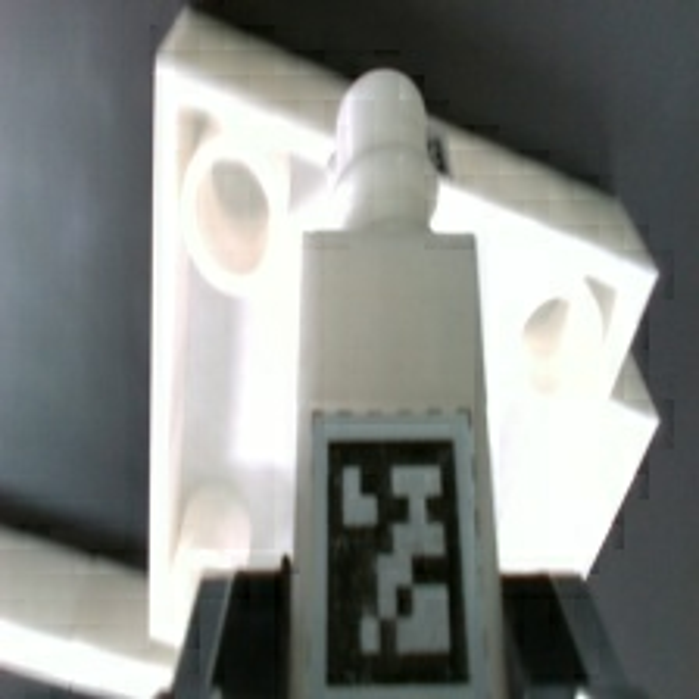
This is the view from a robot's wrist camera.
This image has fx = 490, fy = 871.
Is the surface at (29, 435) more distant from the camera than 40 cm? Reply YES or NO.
NO

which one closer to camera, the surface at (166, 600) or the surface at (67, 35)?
The surface at (67, 35) is closest.

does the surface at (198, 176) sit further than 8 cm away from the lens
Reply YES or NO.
YES

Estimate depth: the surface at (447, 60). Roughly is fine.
17 cm or so.

